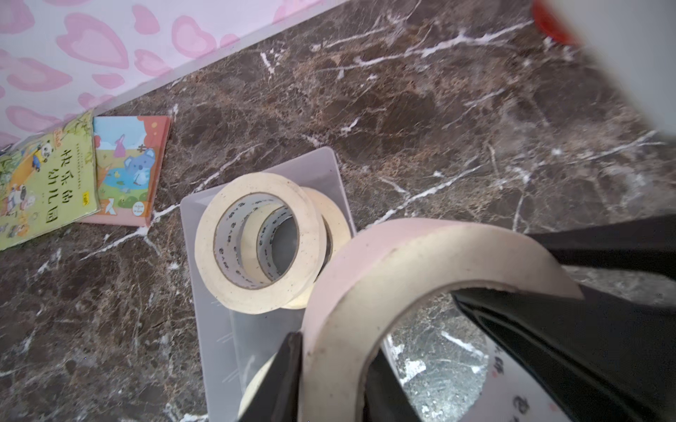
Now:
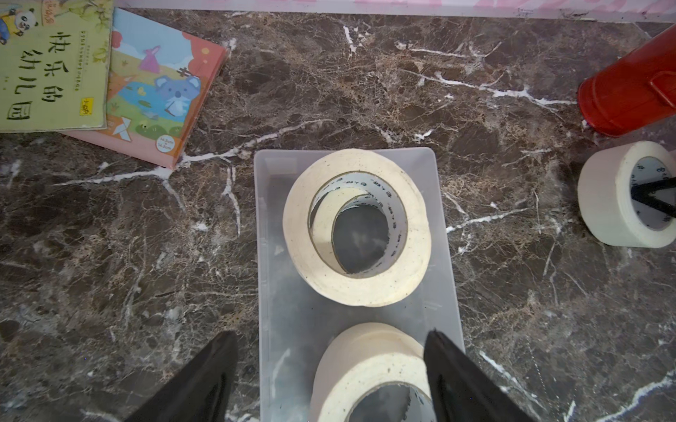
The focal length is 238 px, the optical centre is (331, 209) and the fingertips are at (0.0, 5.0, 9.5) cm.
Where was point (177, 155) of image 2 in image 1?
[149, 215]
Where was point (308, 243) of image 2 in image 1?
[215, 268]
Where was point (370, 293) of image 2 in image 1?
[270, 300]
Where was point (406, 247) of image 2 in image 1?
[299, 251]
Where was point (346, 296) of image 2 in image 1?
[250, 306]
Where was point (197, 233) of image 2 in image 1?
[172, 272]
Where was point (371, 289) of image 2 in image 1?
[271, 296]
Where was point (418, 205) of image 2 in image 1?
[307, 209]
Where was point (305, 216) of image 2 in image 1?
[211, 246]
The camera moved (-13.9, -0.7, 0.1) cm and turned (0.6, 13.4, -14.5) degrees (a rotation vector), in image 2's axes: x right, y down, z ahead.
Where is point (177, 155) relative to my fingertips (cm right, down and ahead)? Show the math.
Match in image 1: (149, 215)
Lens distortion: small
Without the rotation = (149, 215) rotated by (-0.6, -13.4, 14.5) degrees = (46, 154)
Disparity in x = 46 - 177 = -131 px
Pixels from centre = 46 - 331 = -285 px
Depth = (focal length * move right - pixels from centre * move ahead) / disparity = (238 * (-13.9) - (-285) * 0.1) / (-131) = (-3308.2 - (-28.5)) / (-131) = -3279.7 / (-131) = 25.0 cm
Right of the camera: about -16.1 cm
Down from the camera: about -5.3 cm
Offset = (right, down, depth) - fingertips = (-16.1, -5.3, 25.0) - (0.0, 5.0, 9.5) = (-16.1, -10.3, 15.5) cm
Between the fingers? no
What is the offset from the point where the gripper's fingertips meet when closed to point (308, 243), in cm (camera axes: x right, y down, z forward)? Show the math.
Match in image 1: (215, 268)
Lens distortion: small
Without the rotation = (215, 268) rotated by (-0.6, -13.4, 14.5) degrees = (121, 237)
Disparity in x = 121 - 308 = -187 px
Pixels from centre = 121 - 331 = -210 px
Depth = (focal length * move right - pixels from centre * move ahead) / disparity = (238 * (-13.9) - (-210) * 0.1) / (-187) = (-3308.2 - (-21)) / (-187) = -3287.2 / (-187) = 17.6 cm
Right of the camera = (x - centre x) * depth / focal length = (308 - 331) * 17.6 / 238 = -1.7 cm
Down from the camera = (y - centre y) * depth / focal length = (243 - 209) * 17.6 / 238 = 2.5 cm
Offset = (right, down, depth) - fingertips = (-1.7, 2.5, 17.6) - (0.0, 5.0, 9.5) = (-1.7, -2.5, 8.1) cm
Between the fingers? no
